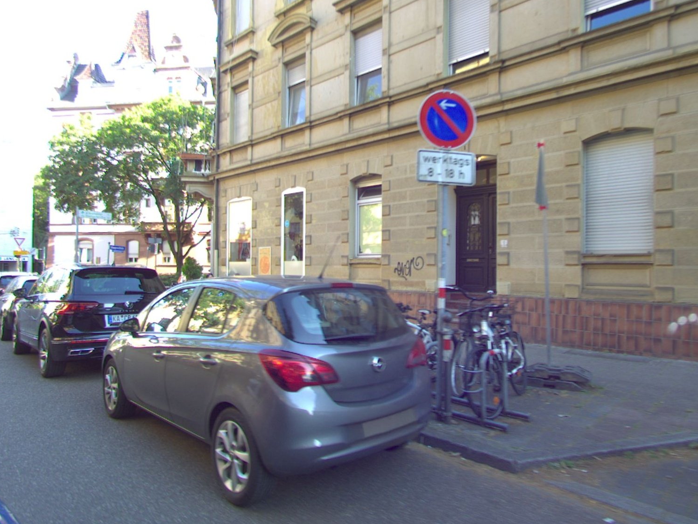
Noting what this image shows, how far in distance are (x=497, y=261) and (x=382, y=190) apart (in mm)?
3177

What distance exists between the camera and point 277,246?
14206 millimetres

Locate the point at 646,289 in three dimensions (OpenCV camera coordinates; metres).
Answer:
(4.88, 0.44, 7.64)

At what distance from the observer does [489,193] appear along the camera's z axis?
34.7 feet

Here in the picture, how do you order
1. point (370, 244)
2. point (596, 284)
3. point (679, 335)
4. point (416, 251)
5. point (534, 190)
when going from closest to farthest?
point (679, 335) < point (596, 284) < point (534, 190) < point (416, 251) < point (370, 244)

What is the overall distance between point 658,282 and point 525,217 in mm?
2449

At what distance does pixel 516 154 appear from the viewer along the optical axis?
9.13 meters

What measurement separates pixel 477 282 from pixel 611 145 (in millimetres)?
3940

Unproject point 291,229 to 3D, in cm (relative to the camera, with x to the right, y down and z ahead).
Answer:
(-179, -97, 1448)

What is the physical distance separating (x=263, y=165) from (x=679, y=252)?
1101 centimetres

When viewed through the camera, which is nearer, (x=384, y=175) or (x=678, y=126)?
(x=678, y=126)

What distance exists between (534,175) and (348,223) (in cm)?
497

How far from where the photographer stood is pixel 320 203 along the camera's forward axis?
12.9 meters

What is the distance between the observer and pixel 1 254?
6642 centimetres

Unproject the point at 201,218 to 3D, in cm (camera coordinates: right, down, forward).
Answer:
(-1384, -395, 4380)

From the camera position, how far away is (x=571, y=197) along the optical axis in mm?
8384

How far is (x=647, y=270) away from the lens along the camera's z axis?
7677 mm

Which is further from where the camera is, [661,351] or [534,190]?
[534,190]

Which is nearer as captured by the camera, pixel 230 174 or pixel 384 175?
pixel 384 175

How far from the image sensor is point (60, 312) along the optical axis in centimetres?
639

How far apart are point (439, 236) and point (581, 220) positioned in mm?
2970

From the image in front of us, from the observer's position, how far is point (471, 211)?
1100 centimetres

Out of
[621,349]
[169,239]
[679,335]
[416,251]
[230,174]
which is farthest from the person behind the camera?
[169,239]
